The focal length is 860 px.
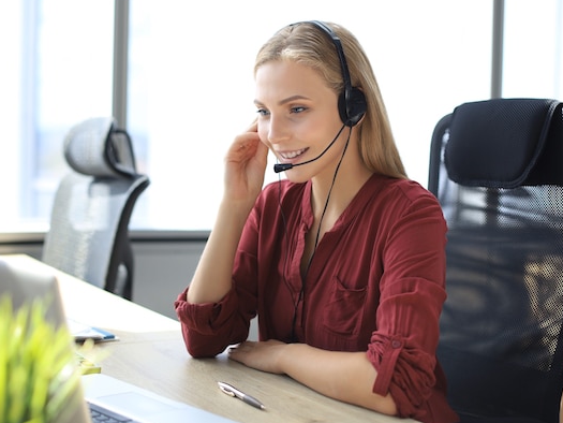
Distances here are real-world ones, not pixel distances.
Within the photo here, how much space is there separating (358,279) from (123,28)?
2200 millimetres

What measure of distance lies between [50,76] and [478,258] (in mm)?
2114

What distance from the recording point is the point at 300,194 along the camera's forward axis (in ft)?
5.59

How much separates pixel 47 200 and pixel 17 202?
0.11 metres

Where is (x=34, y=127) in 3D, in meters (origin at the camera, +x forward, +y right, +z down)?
(3.26, -0.94, -0.32)

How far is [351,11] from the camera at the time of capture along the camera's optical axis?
3845mm

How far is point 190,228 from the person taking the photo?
3.56 metres

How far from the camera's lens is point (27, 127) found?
325 centimetres

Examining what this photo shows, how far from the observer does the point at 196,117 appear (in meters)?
3.56

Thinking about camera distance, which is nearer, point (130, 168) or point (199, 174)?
point (130, 168)

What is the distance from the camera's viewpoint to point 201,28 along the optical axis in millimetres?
3533

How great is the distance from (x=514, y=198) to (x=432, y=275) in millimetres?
377

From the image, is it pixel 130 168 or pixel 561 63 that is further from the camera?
pixel 561 63

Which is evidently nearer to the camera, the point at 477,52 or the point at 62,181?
the point at 62,181

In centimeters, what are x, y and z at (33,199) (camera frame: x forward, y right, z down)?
(326, -94, -5)

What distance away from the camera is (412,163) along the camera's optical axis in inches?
159

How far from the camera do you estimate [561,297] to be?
1.54 meters

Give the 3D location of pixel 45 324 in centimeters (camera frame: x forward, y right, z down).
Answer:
(60, -16, 8)

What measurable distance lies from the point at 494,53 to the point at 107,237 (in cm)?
245

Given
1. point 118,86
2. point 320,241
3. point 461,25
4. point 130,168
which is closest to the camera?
point 320,241

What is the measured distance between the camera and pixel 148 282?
11.1 feet

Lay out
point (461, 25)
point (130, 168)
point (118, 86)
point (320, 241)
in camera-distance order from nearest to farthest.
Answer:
point (320, 241), point (130, 168), point (118, 86), point (461, 25)

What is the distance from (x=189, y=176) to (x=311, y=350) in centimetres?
228
